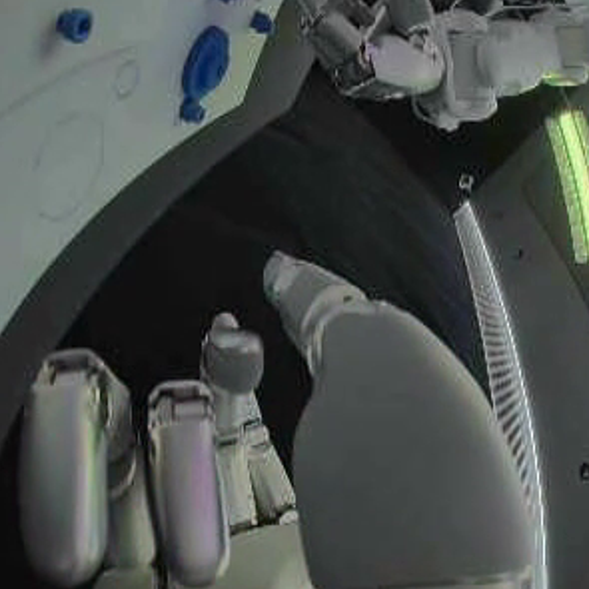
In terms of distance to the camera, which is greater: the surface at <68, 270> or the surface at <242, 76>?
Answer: the surface at <242, 76>
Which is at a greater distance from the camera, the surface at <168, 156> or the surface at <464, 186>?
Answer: the surface at <464, 186>
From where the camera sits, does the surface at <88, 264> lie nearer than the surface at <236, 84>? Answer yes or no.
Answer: yes
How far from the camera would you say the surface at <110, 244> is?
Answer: 0.254 m
